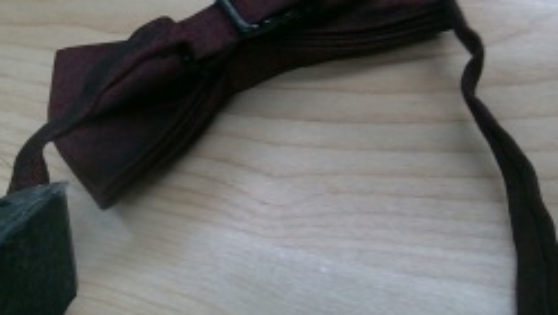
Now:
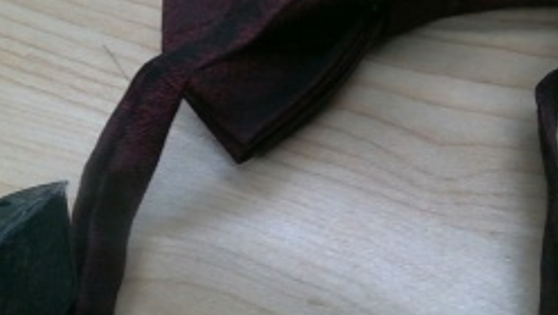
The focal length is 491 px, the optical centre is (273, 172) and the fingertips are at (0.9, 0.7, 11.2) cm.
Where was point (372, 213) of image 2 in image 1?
[220, 242]
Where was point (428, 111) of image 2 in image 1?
[270, 150]
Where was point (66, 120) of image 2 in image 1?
out of view
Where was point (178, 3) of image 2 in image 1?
[65, 81]
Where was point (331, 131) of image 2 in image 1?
[191, 176]
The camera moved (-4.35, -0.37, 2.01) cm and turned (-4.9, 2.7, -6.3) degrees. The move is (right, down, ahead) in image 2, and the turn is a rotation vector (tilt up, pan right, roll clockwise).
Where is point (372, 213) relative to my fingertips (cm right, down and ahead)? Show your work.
In image 1: (220, 242)
Lens distortion: small
Without the rotation = (220, 242) rotated by (4.9, -2.7, 6.3) degrees = (192, 192)
Parallax in x = 192 − 372 = -180 px
Pixels from centre = 192 − 273 = -81 px
Depth = (focal length × move right − pixels from centre × move ahead) ÷ parallax = (491 × (-4.35) − (-81) × 2.01) ÷ (-180) = (-2135.85 − (-162.81)) ÷ (-180) = -1973.04 ÷ (-180) = 11.0 cm
Right of the camera = (x − centre x) × depth ÷ focal length = (372 − 273) × 11.0 ÷ 491 = 2.2 cm
Down from the camera = (y − centre y) × depth ÷ focal length = (213 − 172) × 11.0 ÷ 491 = 0.9 cm
Offset = (right, down, depth) − fingertips = (2.2, 0.9, 11.0) − (0.9, 0.7, 11.2) = (1.3, 0.2, -0.2) cm
Between the fingers? yes
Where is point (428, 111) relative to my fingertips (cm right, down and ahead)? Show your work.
In image 1: (270, 150)
Lens distortion: small
Without the rotation = (270, 150) rotated by (4.9, -2.7, 6.3) degrees = (252, 106)
Parallax in x = 252 − 428 = -176 px
Pixels from centre = 252 − 273 = -21 px
Depth = (focal length × move right − pixels from centre × move ahead) ÷ parallax = (491 × (-4.35) − (-21) × 2.01) ÷ (-176) = (-2135.85 − (-42.21)) ÷ (-176) = -2093.64 ÷ (-176) = 11.9 cm
Right of the camera = (x − centre x) × depth ÷ focal length = (428 − 273) × 11.9 ÷ 491 = 3.8 cm
Down from the camera = (y − centre y) × depth ÷ focal length = (111 − 172) × 11.9 ÷ 491 = -1.5 cm
Offset = (right, down, depth) − fingertips = (3.8, -1.5, 11.9) − (0.9, 0.7, 11.2) = (2.9, -2.2, 0.7) cm
Between the fingers? no
